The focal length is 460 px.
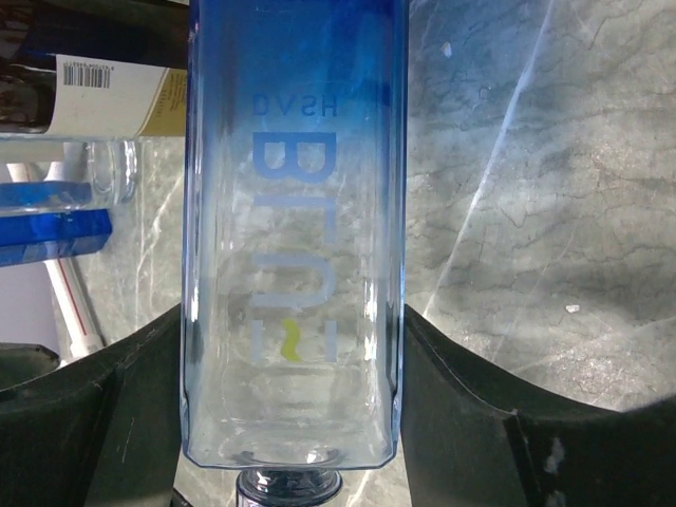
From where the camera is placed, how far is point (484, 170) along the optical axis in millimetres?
179

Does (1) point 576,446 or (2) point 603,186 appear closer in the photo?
(1) point 576,446

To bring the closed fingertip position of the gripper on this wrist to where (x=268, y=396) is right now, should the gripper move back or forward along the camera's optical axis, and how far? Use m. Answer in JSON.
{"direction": "back", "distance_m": 0.035}

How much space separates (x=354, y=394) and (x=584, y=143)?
11.2cm

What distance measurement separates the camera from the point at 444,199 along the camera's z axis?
7.57 inches

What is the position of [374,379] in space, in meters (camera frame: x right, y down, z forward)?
(0.009, 0.032, 0.116)

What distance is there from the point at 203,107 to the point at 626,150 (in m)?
0.128

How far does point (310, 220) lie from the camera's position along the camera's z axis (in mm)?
117

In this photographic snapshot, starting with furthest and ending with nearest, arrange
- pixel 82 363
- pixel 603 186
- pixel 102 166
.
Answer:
pixel 102 166, pixel 603 186, pixel 82 363

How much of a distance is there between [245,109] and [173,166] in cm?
25.3

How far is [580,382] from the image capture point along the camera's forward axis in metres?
0.167

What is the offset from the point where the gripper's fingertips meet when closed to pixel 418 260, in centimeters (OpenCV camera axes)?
(5.0, -1.5, 5.7)

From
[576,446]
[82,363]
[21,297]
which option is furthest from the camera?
[21,297]

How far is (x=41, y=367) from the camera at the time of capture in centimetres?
22.7

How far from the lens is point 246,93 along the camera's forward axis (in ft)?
0.383

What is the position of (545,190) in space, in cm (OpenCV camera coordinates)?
(7.3, -2.2, 16.5)

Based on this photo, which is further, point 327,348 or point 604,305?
point 604,305

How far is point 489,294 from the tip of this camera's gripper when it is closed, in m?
0.083

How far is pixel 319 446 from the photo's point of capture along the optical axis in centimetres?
11.3

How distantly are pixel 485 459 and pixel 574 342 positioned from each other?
0.117 m

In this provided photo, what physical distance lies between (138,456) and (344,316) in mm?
56

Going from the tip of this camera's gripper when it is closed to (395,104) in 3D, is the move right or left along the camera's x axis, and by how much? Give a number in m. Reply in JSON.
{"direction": "right", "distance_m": 0.029}

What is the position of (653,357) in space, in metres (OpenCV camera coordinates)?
(0.100, 0.033, 0.150)

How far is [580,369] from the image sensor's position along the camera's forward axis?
0.544 ft

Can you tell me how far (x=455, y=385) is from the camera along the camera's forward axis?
8.1 cm

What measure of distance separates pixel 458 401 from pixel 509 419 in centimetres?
2.0

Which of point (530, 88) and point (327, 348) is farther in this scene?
point (530, 88)
